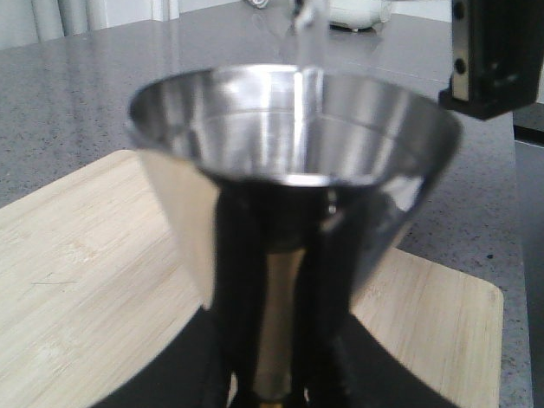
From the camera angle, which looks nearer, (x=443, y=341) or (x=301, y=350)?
(x=301, y=350)

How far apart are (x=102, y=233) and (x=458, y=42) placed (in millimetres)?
209

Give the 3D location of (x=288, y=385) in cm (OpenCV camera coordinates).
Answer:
(0.3, 3.5, 8.5)

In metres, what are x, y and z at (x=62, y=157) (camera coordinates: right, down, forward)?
(-0.168, -0.038, 0.346)

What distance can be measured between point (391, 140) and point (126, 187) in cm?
22.0

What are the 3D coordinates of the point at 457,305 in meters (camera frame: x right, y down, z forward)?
(0.099, 0.054, 0.233)

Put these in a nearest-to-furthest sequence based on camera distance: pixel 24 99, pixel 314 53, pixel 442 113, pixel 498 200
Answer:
pixel 442 113 < pixel 314 53 < pixel 498 200 < pixel 24 99

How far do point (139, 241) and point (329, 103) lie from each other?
16.6cm

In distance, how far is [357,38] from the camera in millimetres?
823

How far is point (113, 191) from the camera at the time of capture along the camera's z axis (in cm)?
28.4

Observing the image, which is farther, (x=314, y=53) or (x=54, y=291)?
(x=54, y=291)

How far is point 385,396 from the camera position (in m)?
0.063

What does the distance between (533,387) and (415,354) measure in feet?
0.235

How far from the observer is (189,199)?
0.060m

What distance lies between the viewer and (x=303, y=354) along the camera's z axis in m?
0.078

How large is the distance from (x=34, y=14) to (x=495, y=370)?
663mm

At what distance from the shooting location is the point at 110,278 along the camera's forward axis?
0.222 metres

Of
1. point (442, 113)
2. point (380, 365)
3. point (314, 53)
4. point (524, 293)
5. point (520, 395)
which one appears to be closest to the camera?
point (380, 365)

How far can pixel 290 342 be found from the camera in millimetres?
74

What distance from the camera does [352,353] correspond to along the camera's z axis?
2.92 inches

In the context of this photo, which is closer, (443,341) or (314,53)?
(314,53)

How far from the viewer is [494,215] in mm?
340

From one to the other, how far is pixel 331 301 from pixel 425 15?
1208 millimetres
